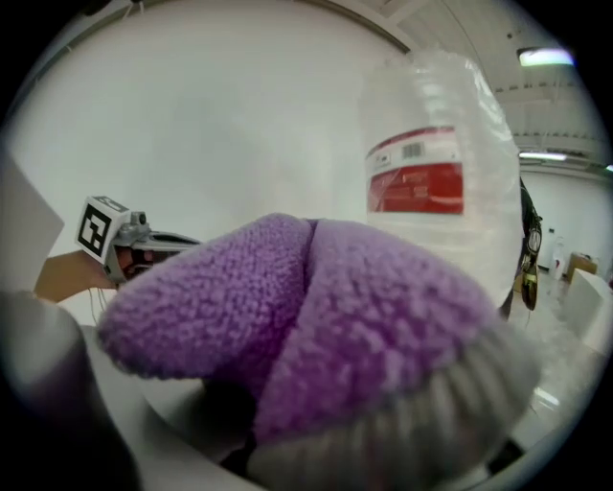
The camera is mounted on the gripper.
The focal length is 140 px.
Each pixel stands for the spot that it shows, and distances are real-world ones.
spatial distance the spot at pixel <322, 143> to the spot at pixel <300, 171>: 14.8cm
spatial distance the spot at pixel <250, 194> to the spot at pixel <330, 128>: 40.6cm
spatial distance the spot at pixel <342, 126> to the spot at pixel <336, 219>: 39.3cm
the spot at pixel <300, 171> distance to camera: 46.1cm
farther item, the spot at pixel <250, 194> vs the spot at pixel <336, 219>: The spot at pixel <336, 219>
viewer distance to the spot at pixel <307, 187>: 48.1cm
